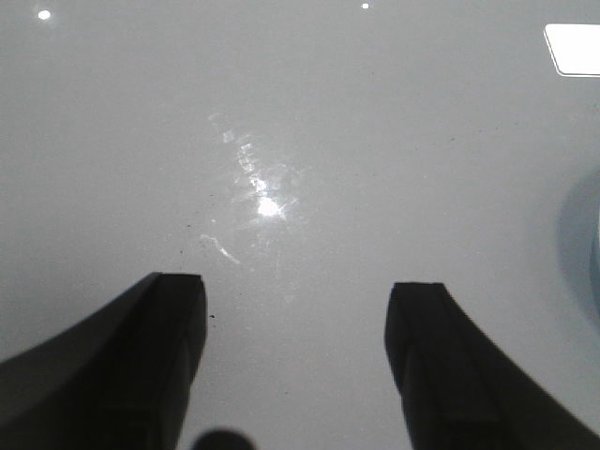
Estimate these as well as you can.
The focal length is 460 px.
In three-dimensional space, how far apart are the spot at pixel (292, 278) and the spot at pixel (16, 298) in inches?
Around 7.2 in.
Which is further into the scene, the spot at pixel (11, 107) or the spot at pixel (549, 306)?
The spot at pixel (11, 107) is further away.
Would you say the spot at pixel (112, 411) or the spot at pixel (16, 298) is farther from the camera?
It's the spot at pixel (16, 298).
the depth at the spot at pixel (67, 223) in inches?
It's about 13.2 in away.
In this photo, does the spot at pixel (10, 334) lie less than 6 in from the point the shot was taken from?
No.
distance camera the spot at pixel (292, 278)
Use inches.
I'd say 12.4 in.
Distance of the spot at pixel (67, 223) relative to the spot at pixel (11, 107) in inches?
Just about 5.2 in.
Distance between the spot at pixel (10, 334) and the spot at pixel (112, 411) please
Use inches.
I get 10.8 in.
